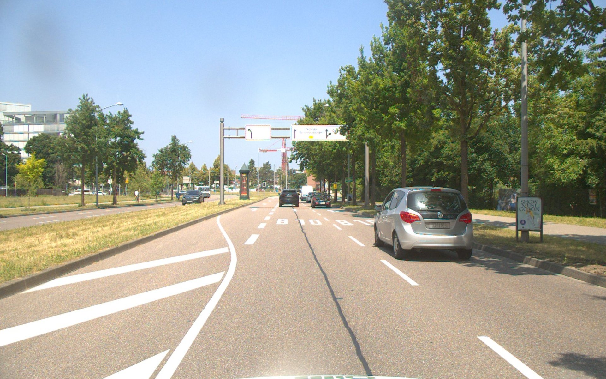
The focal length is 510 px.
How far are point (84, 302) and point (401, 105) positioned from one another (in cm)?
2227

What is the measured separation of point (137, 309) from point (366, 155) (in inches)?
1501

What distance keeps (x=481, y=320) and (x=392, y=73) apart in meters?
21.9

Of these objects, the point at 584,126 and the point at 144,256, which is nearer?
the point at 144,256

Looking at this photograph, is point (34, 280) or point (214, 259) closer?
point (34, 280)

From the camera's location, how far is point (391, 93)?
28.9 metres

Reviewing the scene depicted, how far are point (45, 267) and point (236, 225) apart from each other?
43.6ft

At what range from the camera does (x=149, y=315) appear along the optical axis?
20.4 ft

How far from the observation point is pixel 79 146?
46.9m

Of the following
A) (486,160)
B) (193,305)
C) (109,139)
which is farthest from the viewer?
(109,139)

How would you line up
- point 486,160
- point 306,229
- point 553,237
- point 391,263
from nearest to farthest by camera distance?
point 391,263, point 553,237, point 306,229, point 486,160

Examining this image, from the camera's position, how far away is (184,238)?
15598 mm

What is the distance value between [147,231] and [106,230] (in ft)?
5.58

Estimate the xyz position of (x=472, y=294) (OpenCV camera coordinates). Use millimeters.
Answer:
(2474, 1540, 7647)

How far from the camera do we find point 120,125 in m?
57.6

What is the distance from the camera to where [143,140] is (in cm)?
5997

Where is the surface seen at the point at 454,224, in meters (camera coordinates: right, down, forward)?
(3.03, 0.75, 10.50)

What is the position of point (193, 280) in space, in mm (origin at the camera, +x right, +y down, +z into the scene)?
(-1902, 1503, 8510)

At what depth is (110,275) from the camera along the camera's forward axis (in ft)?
29.5

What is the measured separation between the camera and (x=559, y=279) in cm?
882

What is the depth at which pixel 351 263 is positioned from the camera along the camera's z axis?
10.8m

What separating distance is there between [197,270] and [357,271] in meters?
3.04

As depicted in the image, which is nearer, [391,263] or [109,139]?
[391,263]
